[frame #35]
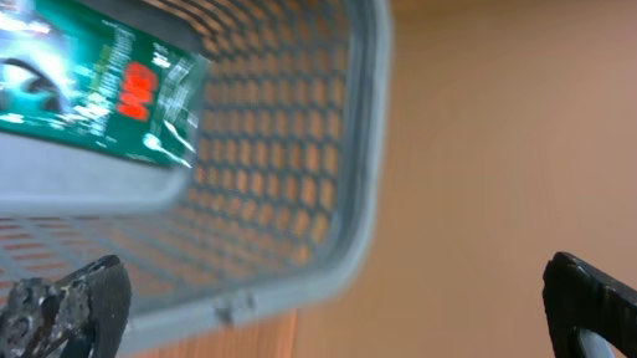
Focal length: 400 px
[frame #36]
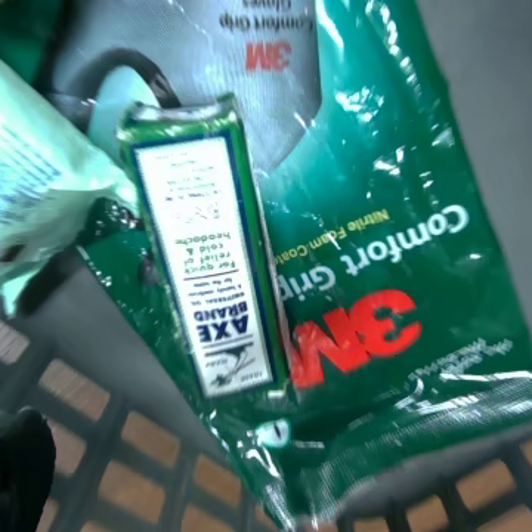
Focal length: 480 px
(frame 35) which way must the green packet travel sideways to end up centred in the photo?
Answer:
right
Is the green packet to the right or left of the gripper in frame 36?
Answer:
right
